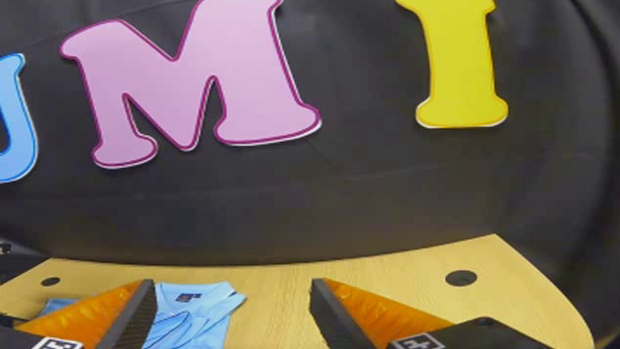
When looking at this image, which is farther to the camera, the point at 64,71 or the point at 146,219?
the point at 146,219

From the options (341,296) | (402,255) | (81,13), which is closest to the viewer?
(341,296)

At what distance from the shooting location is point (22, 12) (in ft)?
0.716

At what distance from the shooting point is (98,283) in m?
0.505

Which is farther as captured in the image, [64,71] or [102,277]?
[102,277]

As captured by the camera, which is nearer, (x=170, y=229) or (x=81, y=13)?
(x=81, y=13)

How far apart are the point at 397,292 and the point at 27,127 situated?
0.733 m

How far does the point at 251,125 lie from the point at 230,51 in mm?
121

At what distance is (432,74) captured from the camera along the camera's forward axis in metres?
0.386

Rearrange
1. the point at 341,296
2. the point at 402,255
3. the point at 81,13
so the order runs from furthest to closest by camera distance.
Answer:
the point at 402,255 > the point at 81,13 > the point at 341,296

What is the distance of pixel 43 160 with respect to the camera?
1.214 ft

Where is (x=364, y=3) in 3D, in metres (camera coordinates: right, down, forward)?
(0.096, -0.258, 0.329)

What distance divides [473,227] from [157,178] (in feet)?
2.152

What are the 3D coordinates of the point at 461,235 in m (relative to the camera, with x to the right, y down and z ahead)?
(0.356, 0.146, 0.580)

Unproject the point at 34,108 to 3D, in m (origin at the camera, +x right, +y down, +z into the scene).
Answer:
(-0.444, -0.135, 0.315)

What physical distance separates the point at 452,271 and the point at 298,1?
566 millimetres

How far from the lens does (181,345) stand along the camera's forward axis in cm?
34.3

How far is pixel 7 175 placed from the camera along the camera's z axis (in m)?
0.360

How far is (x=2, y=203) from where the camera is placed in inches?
15.94

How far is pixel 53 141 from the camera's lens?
0.356 meters

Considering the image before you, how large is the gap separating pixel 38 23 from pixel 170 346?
24.74 inches

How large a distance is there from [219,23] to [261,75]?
0.098m

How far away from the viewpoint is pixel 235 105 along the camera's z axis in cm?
38.2
